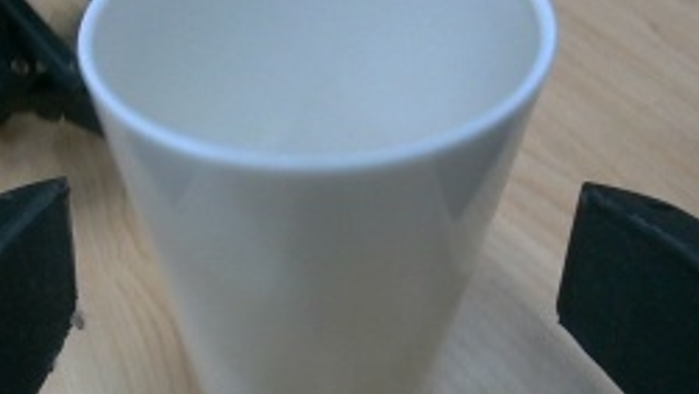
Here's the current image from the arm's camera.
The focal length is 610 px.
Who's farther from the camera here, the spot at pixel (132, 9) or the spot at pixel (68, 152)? The spot at pixel (68, 152) sits farther back.
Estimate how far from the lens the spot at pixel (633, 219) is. It's 0.09 meters away.
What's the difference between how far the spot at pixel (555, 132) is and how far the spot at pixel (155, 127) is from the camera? 0.16 meters behind.
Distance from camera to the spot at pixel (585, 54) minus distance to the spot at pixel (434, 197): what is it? I'd say 0.19 meters.
